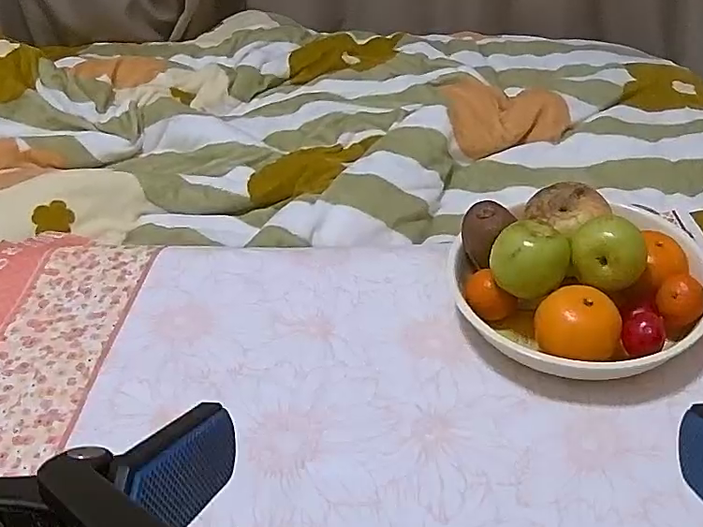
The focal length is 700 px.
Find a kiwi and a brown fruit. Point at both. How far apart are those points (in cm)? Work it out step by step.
Kiwi: at (487, 231), depth ≈ 49.5 cm
Brown fruit: at (569, 205), depth ≈ 51.7 cm
Difference in the image plane ≈ 6.6 cm
Depth difference = 51.7 − 49.5 = 2.2 cm
Distance = √(difference in the image plane² + depth difference²) = √(6.6² + 2.2²) = 7.0 cm
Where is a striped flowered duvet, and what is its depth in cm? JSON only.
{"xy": [256, 138], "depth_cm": 107.8}
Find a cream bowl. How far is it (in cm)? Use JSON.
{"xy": [667, 358], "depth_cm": 42.7}
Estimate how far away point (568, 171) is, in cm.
103.8
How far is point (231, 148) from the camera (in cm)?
104.9
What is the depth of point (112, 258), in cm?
56.2
